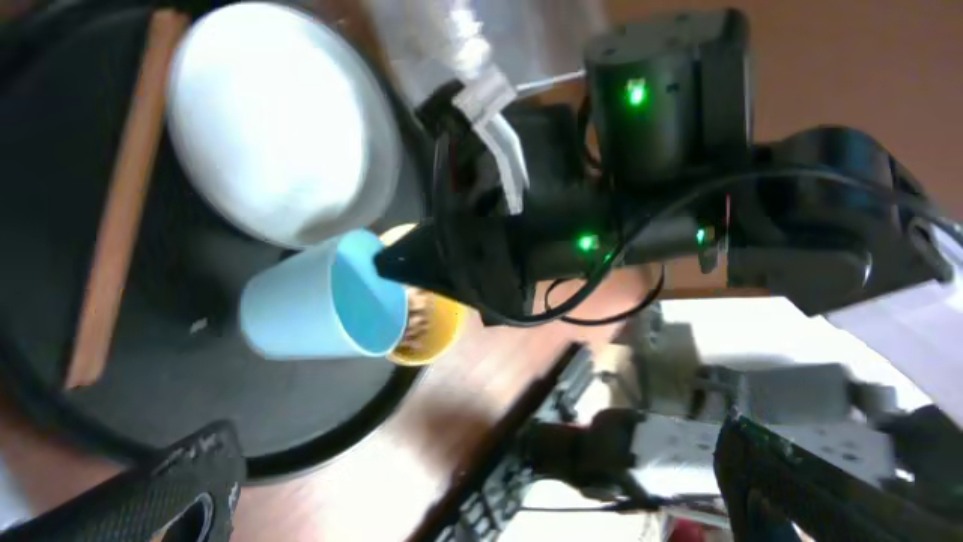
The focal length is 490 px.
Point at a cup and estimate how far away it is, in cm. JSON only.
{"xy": [325, 295], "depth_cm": 27.3}
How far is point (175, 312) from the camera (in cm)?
31.5
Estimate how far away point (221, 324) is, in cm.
33.8
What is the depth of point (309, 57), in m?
0.401
